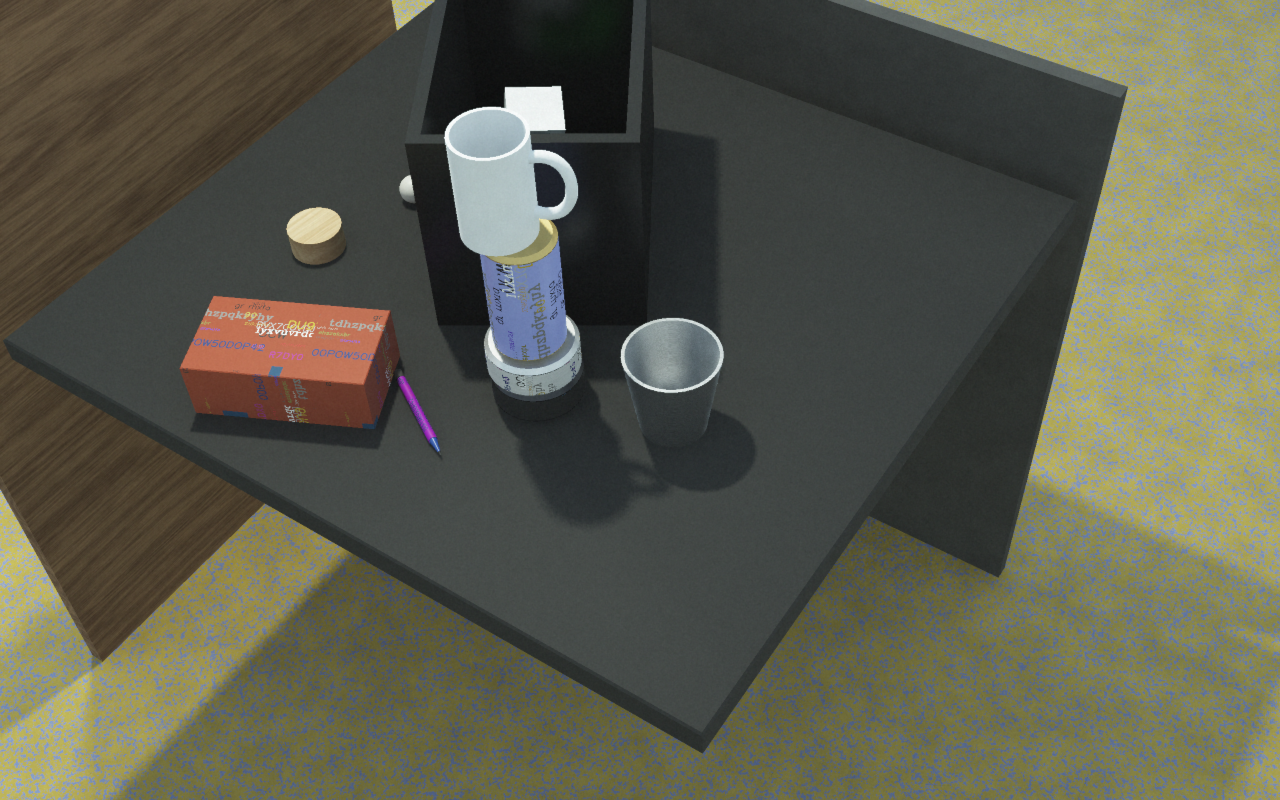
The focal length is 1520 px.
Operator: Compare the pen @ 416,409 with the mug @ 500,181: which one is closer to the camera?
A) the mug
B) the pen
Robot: A) the mug
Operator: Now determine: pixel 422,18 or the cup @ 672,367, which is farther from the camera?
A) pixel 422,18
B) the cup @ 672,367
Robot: A) pixel 422,18
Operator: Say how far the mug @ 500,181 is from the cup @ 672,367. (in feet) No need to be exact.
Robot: 1 ft
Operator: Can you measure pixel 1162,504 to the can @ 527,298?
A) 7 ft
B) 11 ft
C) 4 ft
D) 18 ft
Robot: C) 4 ft
